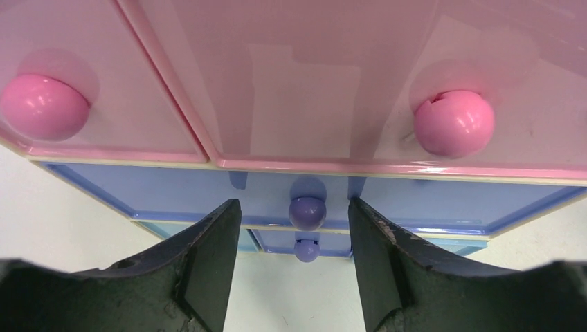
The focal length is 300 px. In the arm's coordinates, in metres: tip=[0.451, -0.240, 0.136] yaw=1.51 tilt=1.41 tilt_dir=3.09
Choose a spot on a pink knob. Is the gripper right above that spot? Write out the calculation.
Pink knob: pixel (43, 107)
Where the gripper would land: (294, 204)
Error right in the picture ≈ -0.062 m
Error up in the picture ≈ -0.006 m (measured in the arm's xy plane; from this camera angle, the point appears above the landing spot)
Picture right, in the arm's axes = (cos(yaw), sin(yaw)) = (cos(1.51), sin(1.51)) = (0.061, 0.998)
Picture up, in the arm's axes = (-sin(yaw), cos(yaw)) = (-0.998, 0.061)
Move = error right * picture right + error up * picture up = -0.062 * (0.061, 0.998) + (-0.006) * (-0.998, 0.061) = (0.002, -0.062) m
Target = tip + move = (0.451, -0.240) + (0.002, -0.062) = (0.453, -0.302) m
Length of the move = sqrt(0.002^2 + (-0.062)^2) = 0.062 m
Lined up (within 0.02 m)? 0.062 >= 0.02, so no
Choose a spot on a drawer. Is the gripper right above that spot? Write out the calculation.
Drawer: pixel (74, 57)
Where the gripper would land: (294, 204)
Error right in the picture ≈ -0.049 m
Error up in the picture ≈ 0.001 m
Picture right, in the arm's axes = (cos(yaw), sin(yaw)) = (cos(1.51), sin(1.51)) = (0.061, 0.998)
Picture up, in the arm's axes = (-sin(yaw), cos(yaw)) = (-0.998, 0.061)
Move = error right * picture right + error up * picture up = -0.049 * (0.061, 0.998) + 0.001 * (-0.998, 0.061) = (-0.004, -0.049) m
Target = tip + move = (0.451, -0.240) + (-0.004, -0.049) = (0.447, -0.289) m
Length of the move = sqrt((-0.004)^2 + (-0.049)^2) = 0.049 m
Lined up (within 0.02 m)? 0.049 >= 0.02, so no
